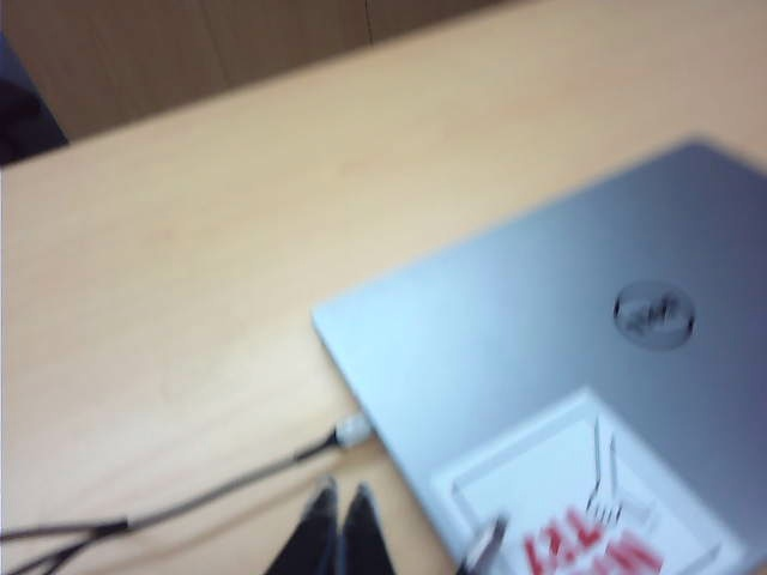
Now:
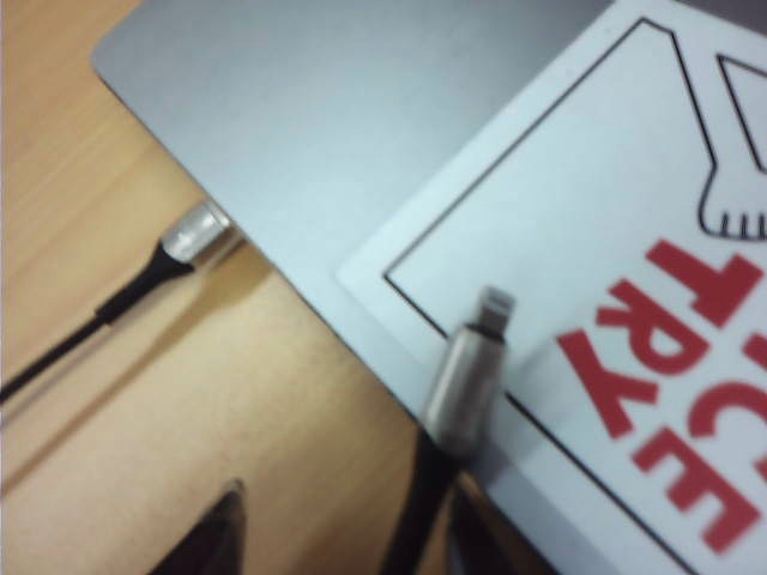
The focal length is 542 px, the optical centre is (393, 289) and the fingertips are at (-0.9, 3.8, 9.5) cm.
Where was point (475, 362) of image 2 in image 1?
[489, 544]
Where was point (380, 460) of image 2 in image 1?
out of view
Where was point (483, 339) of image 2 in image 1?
[497, 532]
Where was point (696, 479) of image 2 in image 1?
out of view
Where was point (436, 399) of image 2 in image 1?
[472, 556]
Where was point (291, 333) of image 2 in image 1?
[389, 495]
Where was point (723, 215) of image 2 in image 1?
[596, 507]
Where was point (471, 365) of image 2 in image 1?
[487, 546]
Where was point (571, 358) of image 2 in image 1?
[527, 549]
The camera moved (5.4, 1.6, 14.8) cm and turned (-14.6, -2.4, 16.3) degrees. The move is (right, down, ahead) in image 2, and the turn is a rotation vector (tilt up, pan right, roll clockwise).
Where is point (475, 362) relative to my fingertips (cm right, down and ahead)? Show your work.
In image 1: (489, 544)
Lens distortion: small
With the camera's turn undone = (489, 544) rotated by (14.6, 2.4, -16.3) degrees = (549, 357)
Parallax in x = 549 - 475 = 74 px
Pixels from centre = 549 - 393 = 156 px
Depth = (focal length × move right - pixels from centre × move ahead) / parallax = (542 × 5.4 - 156 × 14.8) / 74 = (2926.8 - 2308.8) / 74 = 618 / 74 = 8.4 cm
Right of the camera = (x - centre x) × depth / focal length = (475 - 393) × 8.4 / 542 = 1.3 cm
Down from the camera = (y - centre y) × depth / focal length = (362 - 289) × 8.4 / 542 = 1.1 cm
Offset = (right, down, depth) - fingertips = (1.3, 1.1, 8.4) - (-0.9, 3.8, 9.5) = (2.2, -2.7, -1.1) cm
Between the fingers? no
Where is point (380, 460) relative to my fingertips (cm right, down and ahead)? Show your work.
In image 1: out of view, so can't triangulate
Depth by eye ≈ 11.5 cm
Right of the camera = (x - centre x) × depth / focal length = (380 - 393) × 11.5 / 542 = -0.3 cm
Down from the camera = (y - centre y) × depth / focal length = (460 - 289) × 11.5 / 542 = 3.6 cm
Offset = (right, down, depth) - fingertips = (-0.3, 3.6, 11.5) - (-0.9, 3.8, 9.5) = (0.6, -0.2, 2.0) cm
Between the fingers? no
